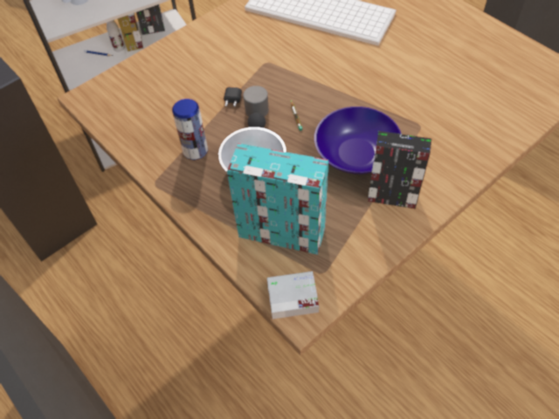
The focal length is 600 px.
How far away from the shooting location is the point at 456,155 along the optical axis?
1232 millimetres

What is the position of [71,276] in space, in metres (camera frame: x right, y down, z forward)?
(-0.763, 0.245, 2.180)

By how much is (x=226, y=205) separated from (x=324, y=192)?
250mm

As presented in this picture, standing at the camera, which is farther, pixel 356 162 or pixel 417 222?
pixel 356 162

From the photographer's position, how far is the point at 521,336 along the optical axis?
1.989 m

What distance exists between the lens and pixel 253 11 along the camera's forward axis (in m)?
1.514

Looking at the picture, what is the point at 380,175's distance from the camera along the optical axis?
1099 mm

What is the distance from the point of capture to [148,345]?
201.9 cm

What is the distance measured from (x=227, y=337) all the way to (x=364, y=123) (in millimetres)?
1043

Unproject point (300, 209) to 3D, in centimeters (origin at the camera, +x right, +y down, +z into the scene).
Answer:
(3.5, -0.1, 100.1)

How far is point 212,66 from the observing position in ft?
4.628

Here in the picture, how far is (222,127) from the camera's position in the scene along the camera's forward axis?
1300 mm

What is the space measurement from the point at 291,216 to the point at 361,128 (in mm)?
338

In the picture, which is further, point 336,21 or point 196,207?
point 336,21

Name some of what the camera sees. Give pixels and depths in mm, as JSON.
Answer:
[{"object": "plug", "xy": [232, 95], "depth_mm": 1323}, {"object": "box", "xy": [398, 168], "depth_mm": 1072}, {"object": "keyboard", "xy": [330, 17], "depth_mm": 1472}]

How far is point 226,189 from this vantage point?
3.948ft

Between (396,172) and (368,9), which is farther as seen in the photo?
(368,9)

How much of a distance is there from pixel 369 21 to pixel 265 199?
679 mm
